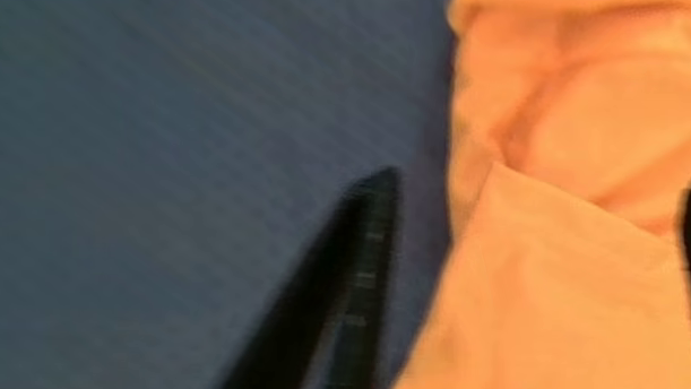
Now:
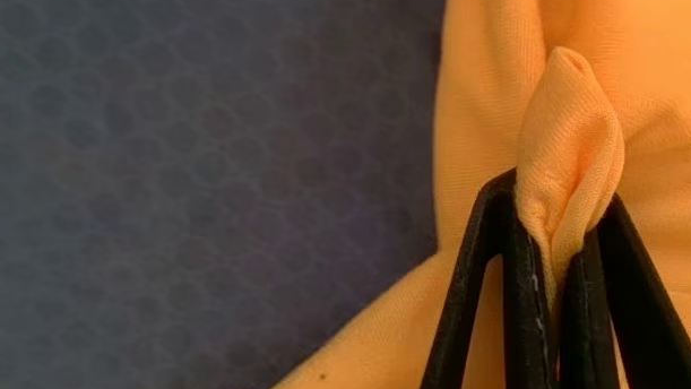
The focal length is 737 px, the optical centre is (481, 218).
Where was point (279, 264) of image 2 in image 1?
[415, 301]
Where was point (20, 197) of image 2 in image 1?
[272, 295]
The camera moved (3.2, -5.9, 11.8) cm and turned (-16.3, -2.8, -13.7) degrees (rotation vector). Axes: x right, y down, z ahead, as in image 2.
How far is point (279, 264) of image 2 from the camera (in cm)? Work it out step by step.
Match in image 1: (415, 301)
Lens distortion: small
Without the rotation = (415, 301) rotated by (16.3, 2.8, 13.7) degrees = (458, 78)
Disparity in y = 78 − 264 = -186 px
Pixels from centre = 78 − 218 = -140 px
Depth = (focal length × move down − pixels from centre × move ahead) ÷ disparity = (737 × (-5.9) − (-140) × 11.8) ÷ (-186) = (-4348.3 − (-1652)) ÷ (-186) = -2696.3 ÷ (-186) = 14.5 cm
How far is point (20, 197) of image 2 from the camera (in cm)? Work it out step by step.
Match in image 1: (272, 295)
Lens distortion: small
Without the rotation = (272, 295) rotated by (16.3, 2.8, 13.7) degrees = (319, 38)
Disparity in x = 319 − 20 = 299 px
Pixels from centre = 319 − 481 = -162 px
Depth = (focal length × move right − pixels from centre × move ahead) ÷ disparity = (737 × 3.2 − (-162) × 11.8) ÷ 299 = (2358.4 − (-1911.6)) ÷ 299 = 4270 ÷ 299 = 14.3 cm
